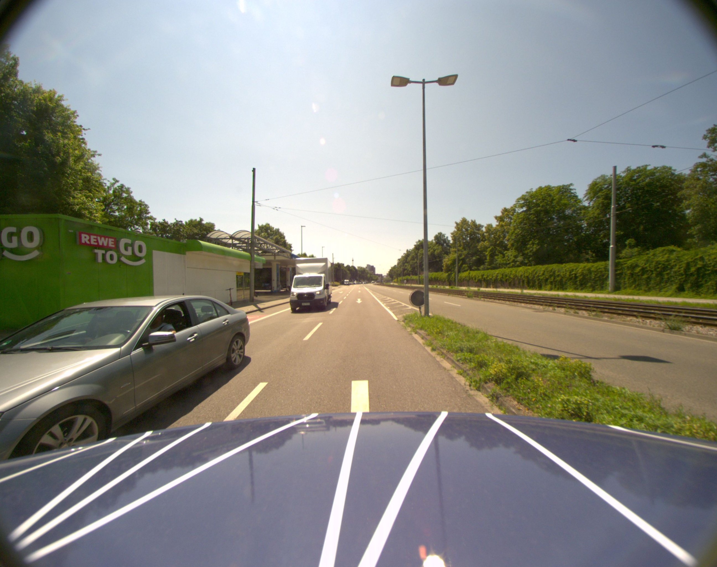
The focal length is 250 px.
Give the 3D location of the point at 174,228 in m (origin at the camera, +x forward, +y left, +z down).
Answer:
(45.01, 33.11, -10.24)

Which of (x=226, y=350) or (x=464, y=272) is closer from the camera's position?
(x=226, y=350)

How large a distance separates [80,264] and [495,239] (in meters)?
54.4

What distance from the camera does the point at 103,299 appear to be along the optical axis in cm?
948

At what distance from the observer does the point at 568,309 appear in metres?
13.0

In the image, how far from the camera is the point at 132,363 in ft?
8.79

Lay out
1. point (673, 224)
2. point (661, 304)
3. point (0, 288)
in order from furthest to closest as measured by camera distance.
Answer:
1. point (673, 224)
2. point (661, 304)
3. point (0, 288)

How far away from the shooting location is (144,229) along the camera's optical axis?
138 ft

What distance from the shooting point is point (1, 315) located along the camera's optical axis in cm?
809

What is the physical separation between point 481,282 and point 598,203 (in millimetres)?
18350

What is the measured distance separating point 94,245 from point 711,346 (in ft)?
60.4

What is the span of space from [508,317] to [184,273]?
54.2 feet

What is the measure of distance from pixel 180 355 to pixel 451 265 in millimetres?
63152

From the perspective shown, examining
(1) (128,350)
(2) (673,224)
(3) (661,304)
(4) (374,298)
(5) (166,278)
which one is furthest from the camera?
(2) (673,224)

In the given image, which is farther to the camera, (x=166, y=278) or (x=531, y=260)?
(x=531, y=260)

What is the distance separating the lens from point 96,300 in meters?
9.25

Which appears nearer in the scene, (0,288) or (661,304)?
(0,288)

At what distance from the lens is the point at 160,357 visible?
284 centimetres

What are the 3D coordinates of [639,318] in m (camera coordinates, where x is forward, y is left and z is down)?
(9.85, -10.94, 1.27)

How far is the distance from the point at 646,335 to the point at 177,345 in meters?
11.2

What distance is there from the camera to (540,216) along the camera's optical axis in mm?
35007

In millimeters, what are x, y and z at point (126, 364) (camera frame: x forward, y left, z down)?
(2648, 2453, 820)

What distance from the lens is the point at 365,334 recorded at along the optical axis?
7.86 m
